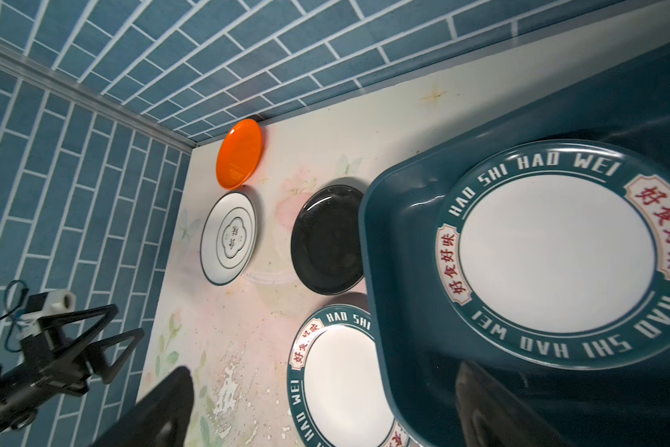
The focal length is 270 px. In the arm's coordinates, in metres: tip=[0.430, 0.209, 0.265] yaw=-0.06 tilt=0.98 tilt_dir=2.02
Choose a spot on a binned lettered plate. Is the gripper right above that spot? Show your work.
Binned lettered plate: pixel (565, 253)
Going straight down, the gripper lands at: (457, 343)
Error right in the picture ≈ 0.103 m
Error up in the picture ≈ 0.072 m
Picture right, in the arm's axes = (cos(yaw), sin(yaw)) = (cos(-0.06), sin(-0.06)) = (0.998, -0.060)
Picture up, in the arm's axes = (-sin(yaw), cos(yaw)) = (0.060, 0.998)
Move = error right × picture right + error up × picture up = 0.103 × (0.998, -0.060) + 0.072 × (0.060, 0.998) = (0.107, 0.066) m
Goal = tip + move = (0.430, 0.209) + (0.107, 0.066) = (0.537, 0.275) m
Length of the move = √(0.107² + 0.066²) = 0.126 m
Lined up (within 0.02 m)? 0.126 ≥ 0.02, so no
